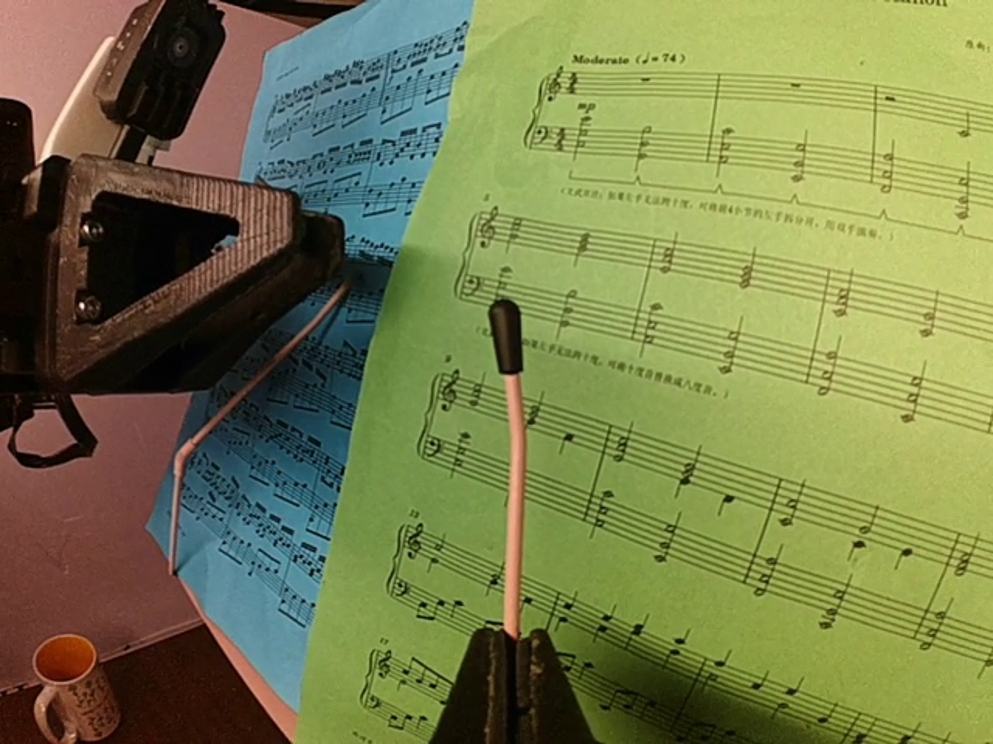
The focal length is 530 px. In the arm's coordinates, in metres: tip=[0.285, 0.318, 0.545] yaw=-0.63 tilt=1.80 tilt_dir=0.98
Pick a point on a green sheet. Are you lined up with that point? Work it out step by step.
Green sheet: pixel (725, 202)
Spot straight below the gripper: (512, 649)
Error right in the image: about 0.034 m
Error up in the image: about 0.023 m
Image right, in the arm's axes = (cos(yaw), sin(yaw)) = (cos(-0.63), sin(-0.63)) = (0.808, -0.589)
Image up, in the arm's axes = (-sin(yaw), cos(yaw)) = (0.589, 0.808)
Move = error right * image right + error up * image up = 0.034 * (0.808, -0.589) + 0.023 * (0.589, 0.808) = (0.041, -0.001) m
New position = tip + move = (0.285, 0.318) + (0.041, -0.001) = (0.326, 0.317) m
Distance to move = sqrt(0.041^2 + (-0.001)^2) = 0.041 m
Lined up (within 0.02 m)? 0.041 >= 0.02, so no
